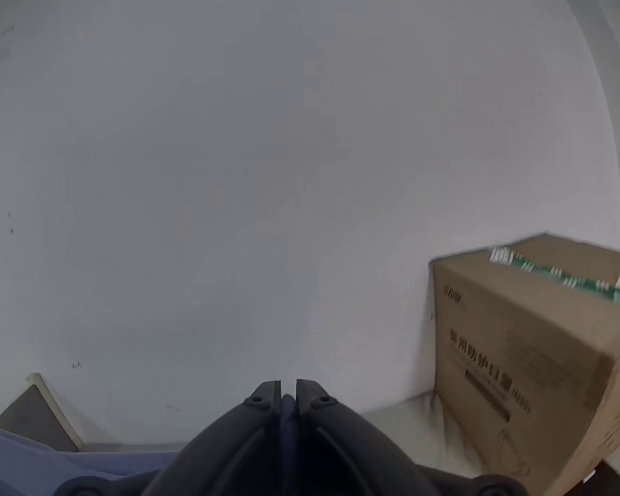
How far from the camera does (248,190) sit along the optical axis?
70.8 cm

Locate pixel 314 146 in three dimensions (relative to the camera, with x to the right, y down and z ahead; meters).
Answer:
(0.016, -0.263, 0.710)

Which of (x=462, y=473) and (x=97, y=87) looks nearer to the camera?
(x=462, y=473)

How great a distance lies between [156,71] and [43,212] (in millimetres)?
562

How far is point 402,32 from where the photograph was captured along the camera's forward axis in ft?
2.195

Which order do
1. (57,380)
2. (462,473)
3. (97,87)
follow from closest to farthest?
(462,473), (97,87), (57,380)

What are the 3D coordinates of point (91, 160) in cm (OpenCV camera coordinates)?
(-62.0, -26.6, 63.1)

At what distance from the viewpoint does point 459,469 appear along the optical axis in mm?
536

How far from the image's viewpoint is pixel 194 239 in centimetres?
71.0

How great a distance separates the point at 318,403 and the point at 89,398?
3.827ft

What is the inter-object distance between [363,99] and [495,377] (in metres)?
0.773

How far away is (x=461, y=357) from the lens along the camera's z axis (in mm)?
695

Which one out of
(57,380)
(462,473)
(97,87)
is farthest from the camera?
(57,380)

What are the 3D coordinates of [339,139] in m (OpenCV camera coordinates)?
(0.081, -0.287, 0.714)

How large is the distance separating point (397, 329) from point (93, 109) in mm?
1140

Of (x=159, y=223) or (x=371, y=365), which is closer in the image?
(x=159, y=223)

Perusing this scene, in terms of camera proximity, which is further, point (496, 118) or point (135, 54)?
point (496, 118)

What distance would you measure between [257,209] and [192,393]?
2.033 ft

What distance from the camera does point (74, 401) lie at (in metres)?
0.733

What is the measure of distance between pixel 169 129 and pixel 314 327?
685 mm

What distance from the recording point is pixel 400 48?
0.679 m

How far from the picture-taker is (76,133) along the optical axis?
1.993 ft

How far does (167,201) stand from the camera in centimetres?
68.5
